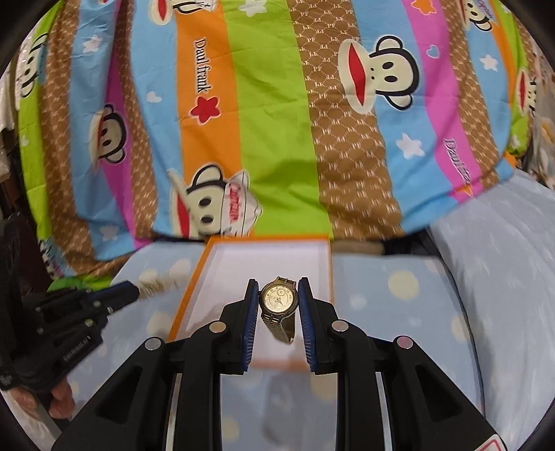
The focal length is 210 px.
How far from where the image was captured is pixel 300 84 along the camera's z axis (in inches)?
14.18

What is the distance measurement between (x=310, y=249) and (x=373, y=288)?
0.12 meters

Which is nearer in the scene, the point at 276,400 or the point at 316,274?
the point at 276,400

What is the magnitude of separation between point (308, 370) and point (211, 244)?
0.26m

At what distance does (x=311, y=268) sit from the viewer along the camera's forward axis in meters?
0.33

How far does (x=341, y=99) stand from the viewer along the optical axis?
1.176ft

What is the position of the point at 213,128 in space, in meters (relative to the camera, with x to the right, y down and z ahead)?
(-0.136, -0.220, 0.396)

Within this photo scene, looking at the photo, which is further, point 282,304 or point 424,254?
point 424,254

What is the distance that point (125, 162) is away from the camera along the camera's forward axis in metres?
0.49

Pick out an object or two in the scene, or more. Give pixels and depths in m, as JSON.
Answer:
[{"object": "striped monkey-print blanket", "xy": [277, 139], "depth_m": 0.389}, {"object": "gold watch", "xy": [279, 296], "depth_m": 0.113}, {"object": "blue dotted pillow", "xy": [398, 312], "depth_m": 0.243}]

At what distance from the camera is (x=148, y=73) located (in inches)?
13.00

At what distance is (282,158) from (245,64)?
234mm

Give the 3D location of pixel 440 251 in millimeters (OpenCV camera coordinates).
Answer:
(272, 30, 287)

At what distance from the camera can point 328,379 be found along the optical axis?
7.80 inches

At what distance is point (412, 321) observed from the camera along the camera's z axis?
226mm

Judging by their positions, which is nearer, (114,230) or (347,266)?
(347,266)

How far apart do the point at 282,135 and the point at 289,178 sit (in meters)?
0.09

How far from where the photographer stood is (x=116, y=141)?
45.6 centimetres
